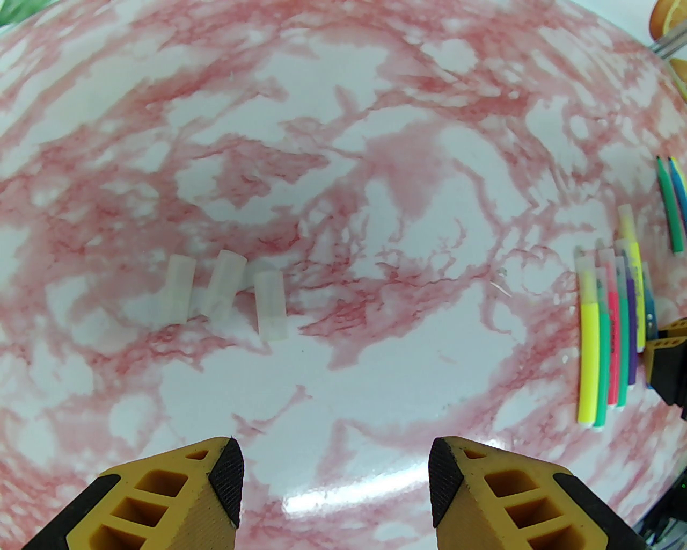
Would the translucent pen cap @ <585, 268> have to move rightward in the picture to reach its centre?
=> no
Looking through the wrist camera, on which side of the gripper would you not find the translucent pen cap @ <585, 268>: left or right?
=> left
